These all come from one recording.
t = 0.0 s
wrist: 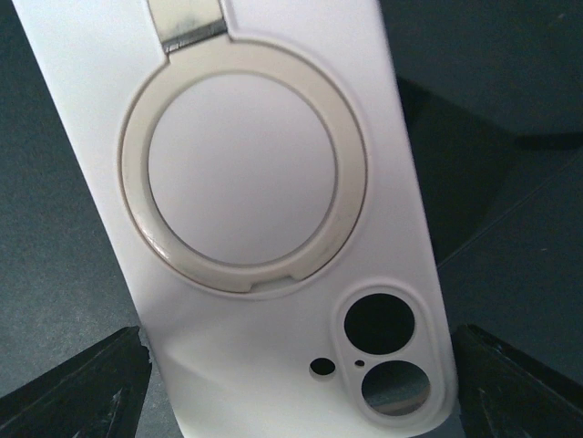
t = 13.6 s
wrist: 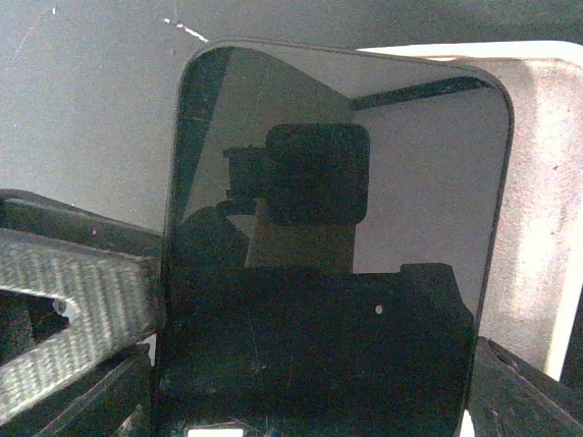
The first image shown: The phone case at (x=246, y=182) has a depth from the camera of 8 centimetres.
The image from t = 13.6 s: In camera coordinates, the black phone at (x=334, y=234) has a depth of 9 centimetres.
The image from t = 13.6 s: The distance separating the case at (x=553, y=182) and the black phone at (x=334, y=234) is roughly 5 centimetres.
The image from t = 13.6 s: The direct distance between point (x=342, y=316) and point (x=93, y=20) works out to 19 centimetres.
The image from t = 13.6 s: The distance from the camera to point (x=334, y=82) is 8 centimetres.
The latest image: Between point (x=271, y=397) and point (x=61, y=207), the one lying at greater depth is point (x=61, y=207).
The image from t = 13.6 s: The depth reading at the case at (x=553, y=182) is 8 centimetres.
